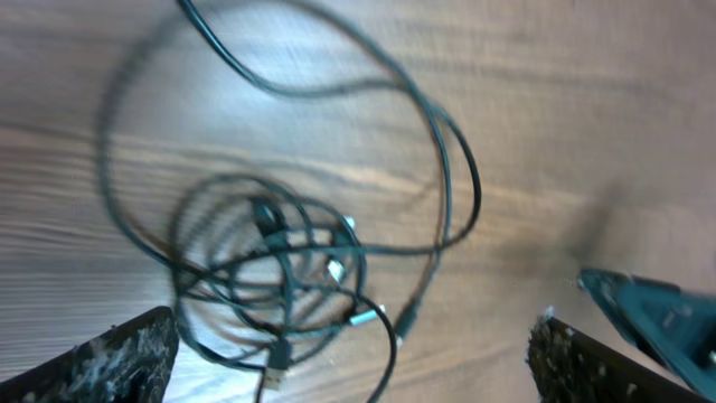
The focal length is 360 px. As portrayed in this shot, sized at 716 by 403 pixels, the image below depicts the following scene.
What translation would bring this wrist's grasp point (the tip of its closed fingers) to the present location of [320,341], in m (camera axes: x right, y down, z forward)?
(-0.029, 0.075, 0.188)

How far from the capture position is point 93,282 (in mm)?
208

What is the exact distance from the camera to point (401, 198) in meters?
0.28

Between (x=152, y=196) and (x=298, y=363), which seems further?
(x=298, y=363)

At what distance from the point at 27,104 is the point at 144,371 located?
170 mm

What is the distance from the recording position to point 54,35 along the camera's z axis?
17.1 cm

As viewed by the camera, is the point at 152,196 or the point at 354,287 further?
the point at 354,287

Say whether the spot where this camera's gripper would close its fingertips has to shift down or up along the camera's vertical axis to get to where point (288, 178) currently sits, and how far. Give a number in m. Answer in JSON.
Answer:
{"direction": "up", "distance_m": 0.049}

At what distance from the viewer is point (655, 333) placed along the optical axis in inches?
9.45

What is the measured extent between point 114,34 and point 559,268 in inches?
16.42

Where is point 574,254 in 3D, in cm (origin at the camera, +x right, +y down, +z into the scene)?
(22.8, 5.5, 38.3)

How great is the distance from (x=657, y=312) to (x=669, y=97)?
9.90 inches

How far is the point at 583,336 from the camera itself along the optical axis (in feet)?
0.26

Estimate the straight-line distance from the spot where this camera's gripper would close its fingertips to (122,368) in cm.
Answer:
5.2

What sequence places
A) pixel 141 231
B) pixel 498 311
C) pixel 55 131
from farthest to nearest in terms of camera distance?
1. pixel 498 311
2. pixel 141 231
3. pixel 55 131

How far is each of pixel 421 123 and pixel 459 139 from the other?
38mm

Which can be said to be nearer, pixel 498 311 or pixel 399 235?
pixel 399 235

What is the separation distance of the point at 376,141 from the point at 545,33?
0.17m

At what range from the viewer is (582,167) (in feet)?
1.14

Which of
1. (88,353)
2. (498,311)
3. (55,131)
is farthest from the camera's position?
(498,311)

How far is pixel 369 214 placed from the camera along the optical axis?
26.9 centimetres

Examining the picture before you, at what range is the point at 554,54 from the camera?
295 millimetres

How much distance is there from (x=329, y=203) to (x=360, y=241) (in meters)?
0.04

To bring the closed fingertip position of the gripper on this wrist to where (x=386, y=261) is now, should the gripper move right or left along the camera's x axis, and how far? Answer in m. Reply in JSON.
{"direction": "right", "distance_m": 0.023}

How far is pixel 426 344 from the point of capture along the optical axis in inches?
13.04

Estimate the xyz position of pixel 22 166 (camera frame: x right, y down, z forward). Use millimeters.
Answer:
(-169, -18, 181)

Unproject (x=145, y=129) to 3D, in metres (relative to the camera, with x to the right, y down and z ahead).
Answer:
(-0.116, -0.040, 0.197)
